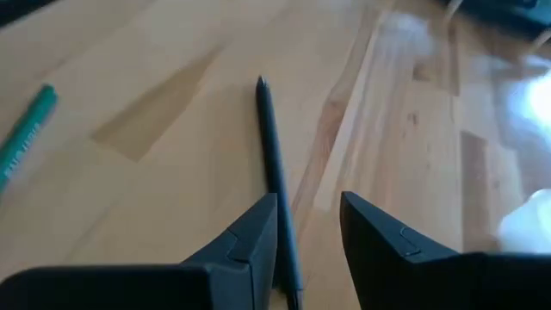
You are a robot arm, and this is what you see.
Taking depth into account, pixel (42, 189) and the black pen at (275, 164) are 0.115 m apart.
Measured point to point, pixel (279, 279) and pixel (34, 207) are 0.116 m apart.
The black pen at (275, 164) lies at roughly 0.162 m from the camera.
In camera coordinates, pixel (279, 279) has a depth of 0.128 m.
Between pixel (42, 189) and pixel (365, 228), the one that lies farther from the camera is pixel (42, 189).
